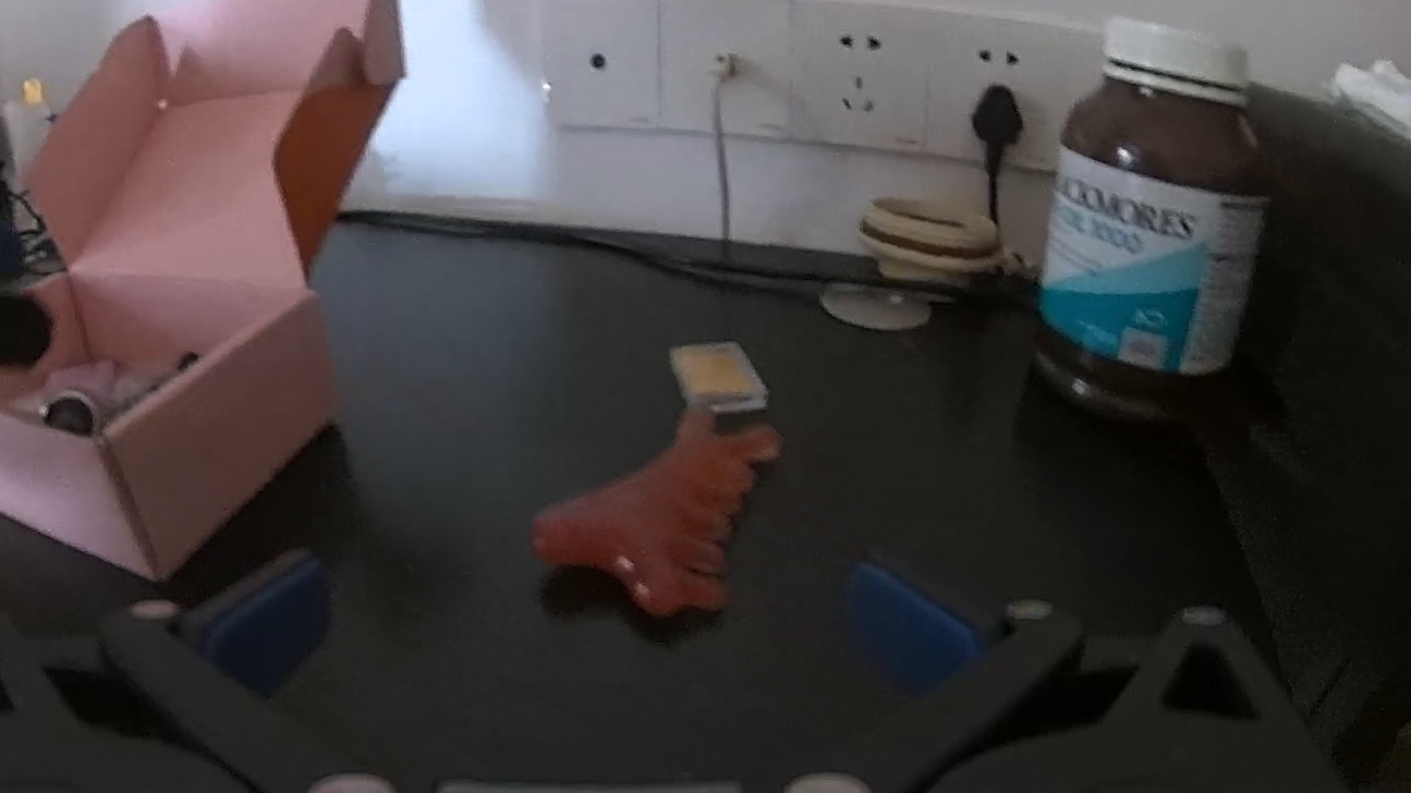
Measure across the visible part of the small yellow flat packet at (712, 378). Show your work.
Real size ~ 3.6 cm
Edge pixels: (676, 378), (761, 378)
Size in the image = 761 - 676 = 85 px
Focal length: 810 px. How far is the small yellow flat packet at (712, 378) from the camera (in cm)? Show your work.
Distance = focal length * real size / size in the image = 810 * 3.6 / 85 = 34.3 cm
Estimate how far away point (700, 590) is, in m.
0.221
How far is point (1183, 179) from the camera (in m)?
0.236
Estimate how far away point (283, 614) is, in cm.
10.5
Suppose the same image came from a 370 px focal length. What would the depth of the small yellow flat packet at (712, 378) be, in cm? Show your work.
Distance = focal length * real size / size in the image = 370 * 3.6 / 85 = 15.7 cm
